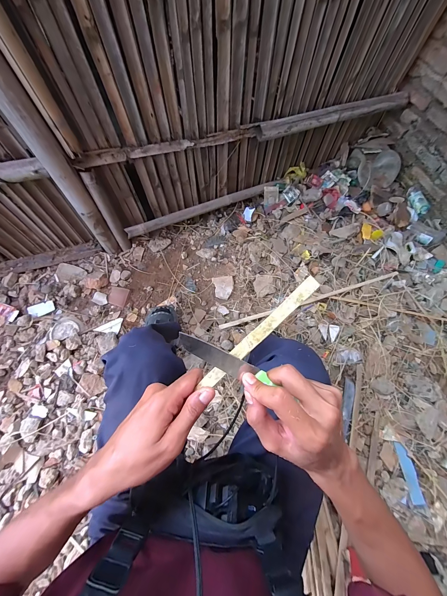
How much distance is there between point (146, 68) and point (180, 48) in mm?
111

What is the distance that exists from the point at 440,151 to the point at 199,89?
1.16 metres

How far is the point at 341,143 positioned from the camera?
129.5 centimetres

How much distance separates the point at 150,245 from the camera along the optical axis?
119.8cm

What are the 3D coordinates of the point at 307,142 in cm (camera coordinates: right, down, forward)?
(41.3, -76.8, 118.9)

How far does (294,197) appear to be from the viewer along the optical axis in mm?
1262

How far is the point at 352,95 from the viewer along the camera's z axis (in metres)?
1.07

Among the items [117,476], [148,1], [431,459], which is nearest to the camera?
[117,476]

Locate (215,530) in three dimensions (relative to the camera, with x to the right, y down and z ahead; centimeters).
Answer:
(-1.1, 31.5, 32.6)

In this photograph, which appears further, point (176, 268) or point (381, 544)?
point (176, 268)

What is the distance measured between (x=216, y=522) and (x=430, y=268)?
4.506 ft

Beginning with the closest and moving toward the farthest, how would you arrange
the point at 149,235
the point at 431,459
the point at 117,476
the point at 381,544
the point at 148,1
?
the point at 117,476 → the point at 381,544 → the point at 148,1 → the point at 431,459 → the point at 149,235

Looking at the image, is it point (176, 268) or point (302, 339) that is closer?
point (302, 339)

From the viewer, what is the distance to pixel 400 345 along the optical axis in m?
1.03

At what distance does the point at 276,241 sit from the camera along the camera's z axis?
119.0 centimetres

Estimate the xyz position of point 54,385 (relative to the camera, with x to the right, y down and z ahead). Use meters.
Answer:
(-0.652, 0.337, 0.930)

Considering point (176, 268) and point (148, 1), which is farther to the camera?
point (176, 268)

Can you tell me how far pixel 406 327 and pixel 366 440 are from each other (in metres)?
0.50

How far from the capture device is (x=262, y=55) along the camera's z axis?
2.581 feet

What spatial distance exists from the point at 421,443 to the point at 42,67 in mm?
1653

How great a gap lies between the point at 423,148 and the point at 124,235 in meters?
1.53

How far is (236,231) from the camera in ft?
4.07

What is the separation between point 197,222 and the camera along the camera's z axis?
1.26m
